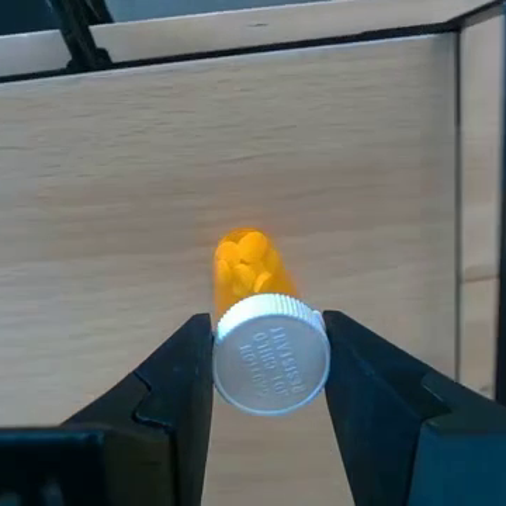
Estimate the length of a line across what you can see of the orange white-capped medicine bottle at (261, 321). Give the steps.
Physical size: about 2.2 cm
Edge pixels: (217, 321), (322, 321)
Apparent size = 322 - 217 = 105 px
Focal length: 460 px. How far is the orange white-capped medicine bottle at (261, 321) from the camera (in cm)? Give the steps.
Depth = focal length * physical size / apparent size = 460 * 2.2 / 105 = 9.6 cm
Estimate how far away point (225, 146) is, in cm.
15.1
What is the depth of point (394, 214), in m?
0.162
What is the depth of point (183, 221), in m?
0.155
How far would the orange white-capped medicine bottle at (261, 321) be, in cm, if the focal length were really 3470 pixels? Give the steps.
Depth = focal length * physical size / apparent size = 3470 * 2.2 / 105 = 72.7 cm
